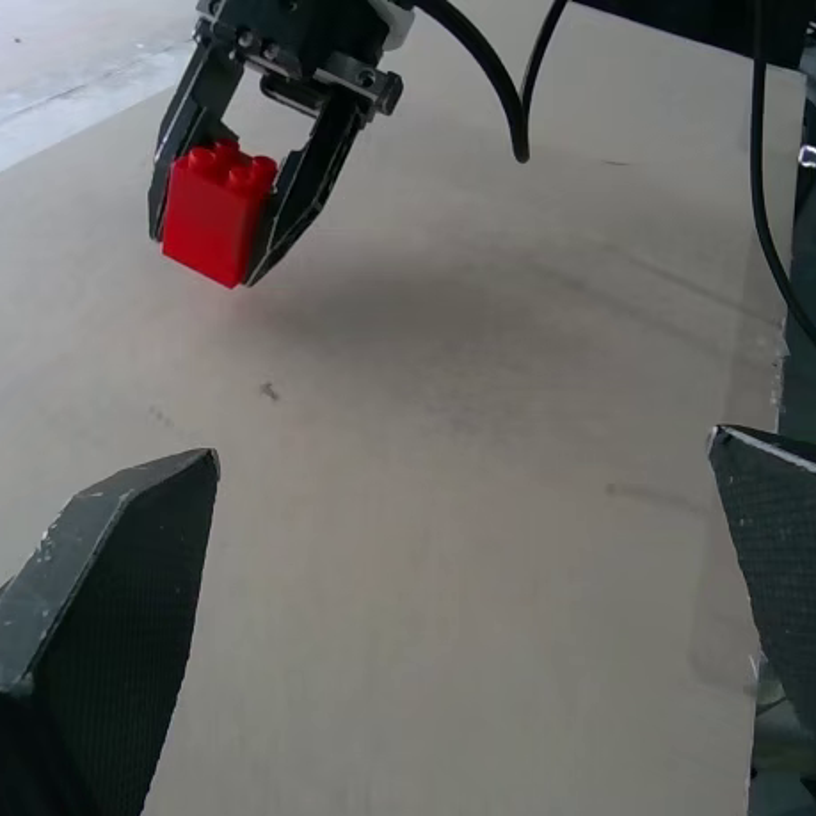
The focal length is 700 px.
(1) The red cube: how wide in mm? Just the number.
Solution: 36
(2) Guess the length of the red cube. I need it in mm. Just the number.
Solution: 51
